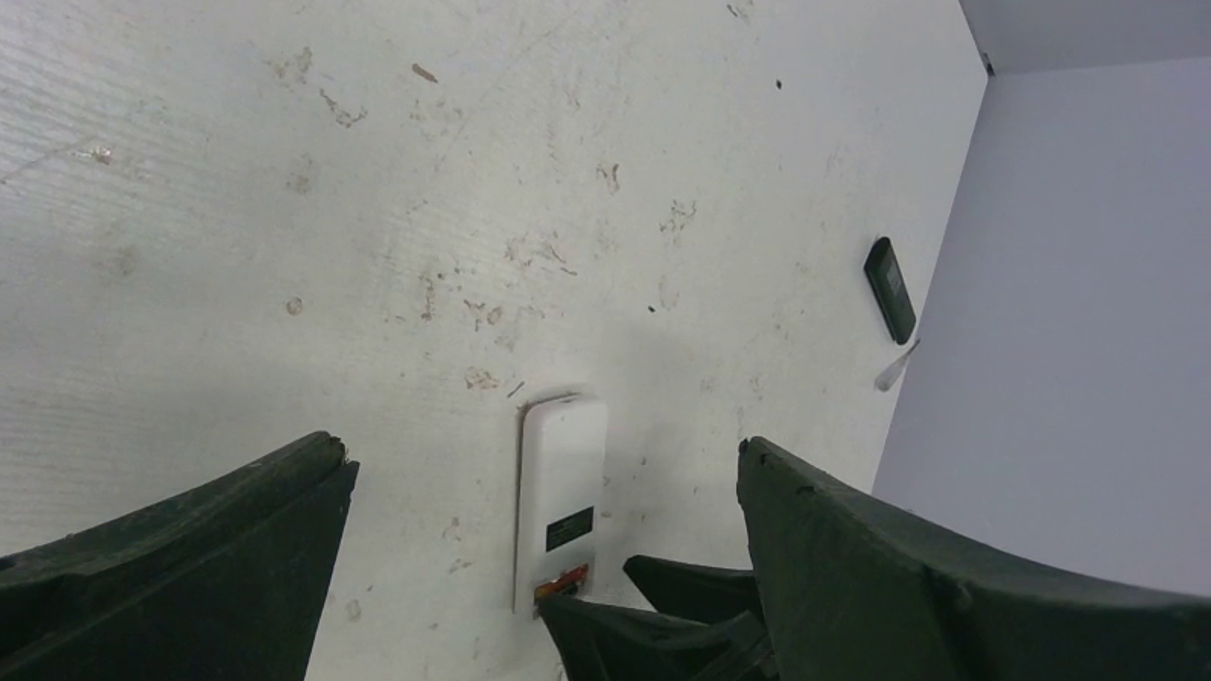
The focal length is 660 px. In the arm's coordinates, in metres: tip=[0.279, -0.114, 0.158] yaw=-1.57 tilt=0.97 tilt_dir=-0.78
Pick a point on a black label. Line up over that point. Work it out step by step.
Black label: pixel (572, 525)
Where the gripper would land: (270, 344)
Gap right in the picture: about 0.150 m
Gap up in the picture: about -0.126 m
Picture right, in the arm's axes = (cos(yaw), sin(yaw)) = (cos(-1.57), sin(-1.57)) = (0.001, -1.000)
Picture up, in the arm's axes = (-sin(yaw), cos(yaw)) = (1.000, 0.001)
Move = gap right * picture right + gap up * picture up = 0.150 * (0.001, -1.000) + (-0.126) * (1.000, 0.001) = (-0.126, -0.150) m
New position = tip + move = (0.279, -0.114) + (-0.126, -0.150) = (0.153, -0.264) m
Length of the move = sqrt((-0.126)^2 + (-0.150)^2) = 0.196 m
Lined up already (within 0.02 m)? 0.196 >= 0.02, so no
